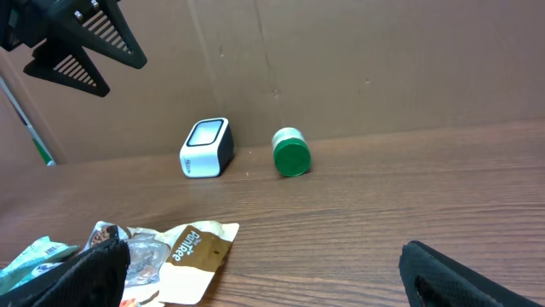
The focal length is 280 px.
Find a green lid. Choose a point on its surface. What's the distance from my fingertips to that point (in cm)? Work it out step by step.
Where the fingertips would meet: pixel (269, 254), depth ≈ 9.5 cm
Green lid: pixel (292, 153), depth ≈ 48.7 cm
Ahead = object depth - fingertip depth = 48.7 - 9.5 = 39.2 cm
Right of the fingertips ≈ 4.0 cm
Down from the fingertips ≈ -3.4 cm
Total distance = √(ahead² + right² + down²) = √(39.2² + 4.0² + (-3.4)²) = 39.5 cm
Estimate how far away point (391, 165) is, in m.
0.47
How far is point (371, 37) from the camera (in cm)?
51.4
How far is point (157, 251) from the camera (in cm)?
35.6
